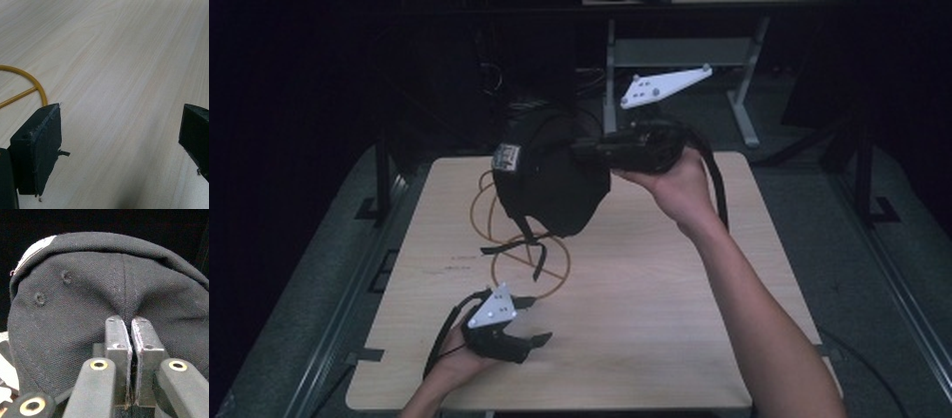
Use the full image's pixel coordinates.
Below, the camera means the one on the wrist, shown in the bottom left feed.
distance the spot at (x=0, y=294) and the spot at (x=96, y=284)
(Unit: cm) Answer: About 111.2 centimetres.
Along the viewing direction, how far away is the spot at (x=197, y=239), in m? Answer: About 1.259 metres.
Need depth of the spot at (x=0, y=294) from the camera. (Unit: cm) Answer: About 108.2 centimetres.
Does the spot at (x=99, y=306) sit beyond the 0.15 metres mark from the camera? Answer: Nope.
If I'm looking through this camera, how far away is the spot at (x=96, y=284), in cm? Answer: About 11.4 centimetres.
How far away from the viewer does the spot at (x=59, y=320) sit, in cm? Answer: About 12.3 centimetres.
